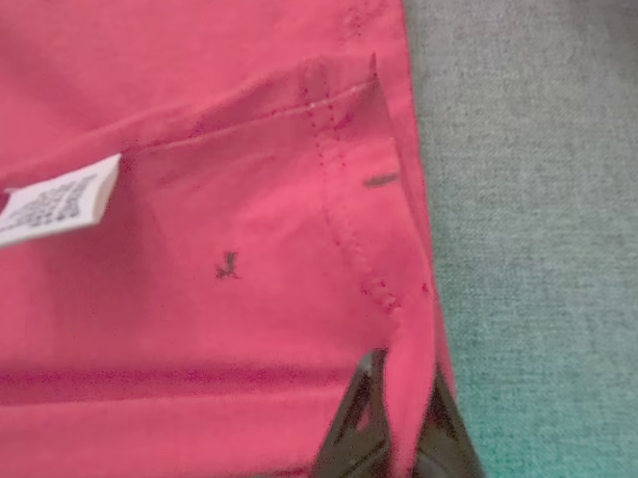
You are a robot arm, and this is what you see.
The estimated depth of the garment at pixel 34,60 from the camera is 14.9 cm.
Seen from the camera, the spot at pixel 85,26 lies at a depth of 15.1 cm.
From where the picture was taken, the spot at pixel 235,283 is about 11.8 cm away.
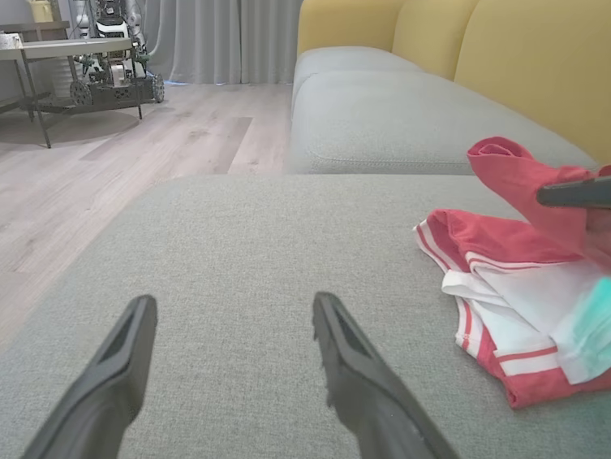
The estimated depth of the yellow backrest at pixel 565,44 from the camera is 98.4 cm.
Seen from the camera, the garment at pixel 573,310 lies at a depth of 27.7 cm.
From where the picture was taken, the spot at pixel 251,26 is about 336.4 cm away.
